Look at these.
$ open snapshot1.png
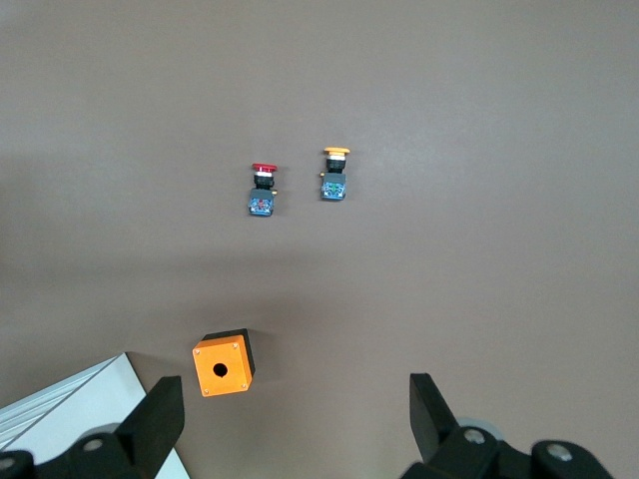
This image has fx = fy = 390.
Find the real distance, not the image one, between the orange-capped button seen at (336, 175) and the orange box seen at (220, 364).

34 centimeters

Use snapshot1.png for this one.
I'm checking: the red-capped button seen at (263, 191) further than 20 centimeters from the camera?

yep

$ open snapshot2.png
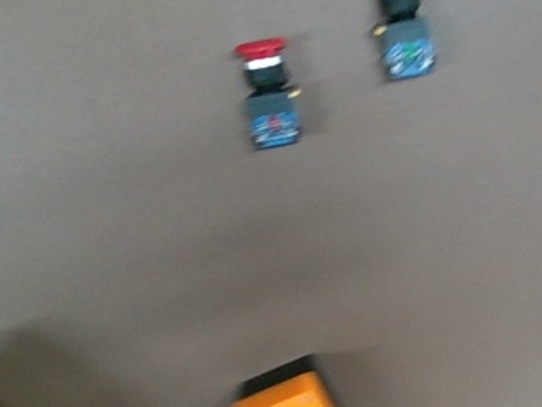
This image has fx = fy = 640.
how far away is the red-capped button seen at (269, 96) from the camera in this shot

47 centimeters

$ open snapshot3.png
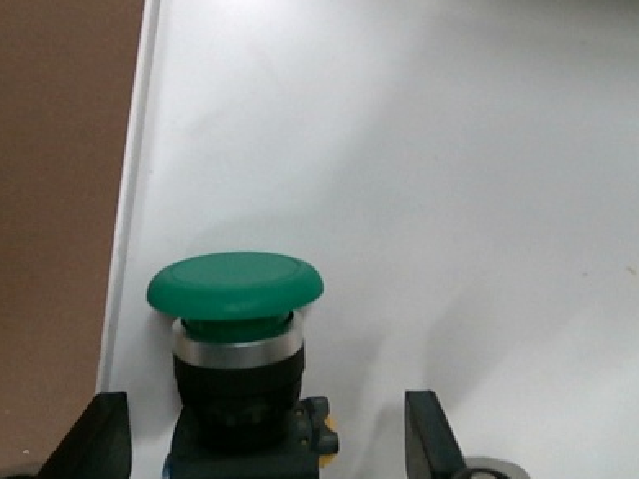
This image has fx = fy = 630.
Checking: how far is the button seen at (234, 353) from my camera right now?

13 centimeters

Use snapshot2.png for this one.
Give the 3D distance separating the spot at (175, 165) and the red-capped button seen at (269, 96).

10 centimeters

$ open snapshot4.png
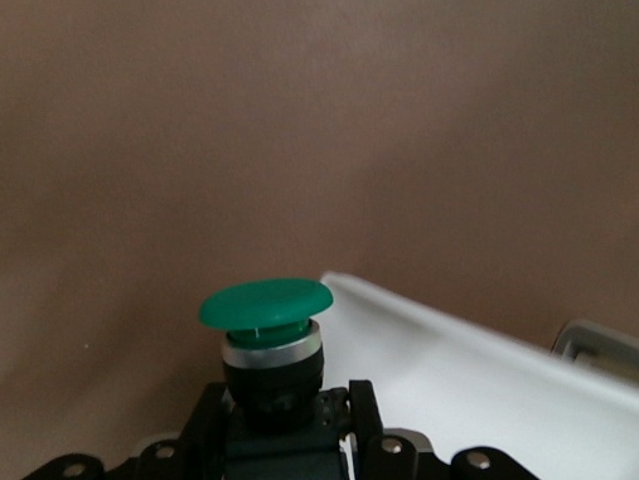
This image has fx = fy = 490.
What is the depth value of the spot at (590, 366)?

30 centimeters

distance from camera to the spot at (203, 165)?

28 centimeters

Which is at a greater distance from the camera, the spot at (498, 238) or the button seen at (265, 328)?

the spot at (498, 238)

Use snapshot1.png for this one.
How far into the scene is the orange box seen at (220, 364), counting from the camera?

59 centimeters

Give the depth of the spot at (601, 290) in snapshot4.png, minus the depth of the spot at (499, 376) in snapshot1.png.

-33 centimeters

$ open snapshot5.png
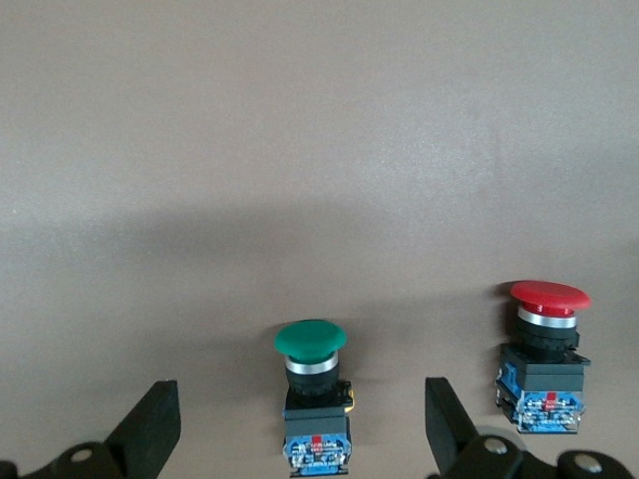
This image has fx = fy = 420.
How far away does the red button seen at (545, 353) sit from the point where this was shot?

22 centimeters

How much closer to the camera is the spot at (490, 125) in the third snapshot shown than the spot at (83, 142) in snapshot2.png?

37 centimeters

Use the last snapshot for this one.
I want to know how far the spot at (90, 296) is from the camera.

25 centimeters

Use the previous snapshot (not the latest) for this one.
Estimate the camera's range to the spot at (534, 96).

29 centimeters

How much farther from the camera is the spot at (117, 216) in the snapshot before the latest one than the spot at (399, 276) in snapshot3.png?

12 centimeters

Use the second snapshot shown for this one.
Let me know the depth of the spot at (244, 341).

56 centimeters

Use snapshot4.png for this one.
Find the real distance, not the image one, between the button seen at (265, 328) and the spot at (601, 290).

27 centimeters

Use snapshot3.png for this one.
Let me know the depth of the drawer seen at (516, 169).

16 centimeters

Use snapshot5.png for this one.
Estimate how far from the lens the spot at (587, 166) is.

23 centimeters

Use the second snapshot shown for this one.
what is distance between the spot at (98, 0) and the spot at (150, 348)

29 centimeters

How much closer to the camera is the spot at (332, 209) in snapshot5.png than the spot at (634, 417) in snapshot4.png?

6 centimeters

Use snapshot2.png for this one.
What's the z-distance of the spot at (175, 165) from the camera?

53 centimeters

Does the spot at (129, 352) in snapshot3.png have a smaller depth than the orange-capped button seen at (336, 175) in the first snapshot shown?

yep

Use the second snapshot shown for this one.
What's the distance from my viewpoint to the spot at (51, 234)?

55 centimeters

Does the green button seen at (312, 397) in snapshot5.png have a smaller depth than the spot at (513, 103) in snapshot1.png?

yep

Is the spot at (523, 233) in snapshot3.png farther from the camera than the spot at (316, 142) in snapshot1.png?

nope

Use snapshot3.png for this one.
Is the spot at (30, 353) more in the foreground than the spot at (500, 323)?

nope

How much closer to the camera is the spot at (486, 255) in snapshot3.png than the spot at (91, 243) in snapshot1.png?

46 centimeters

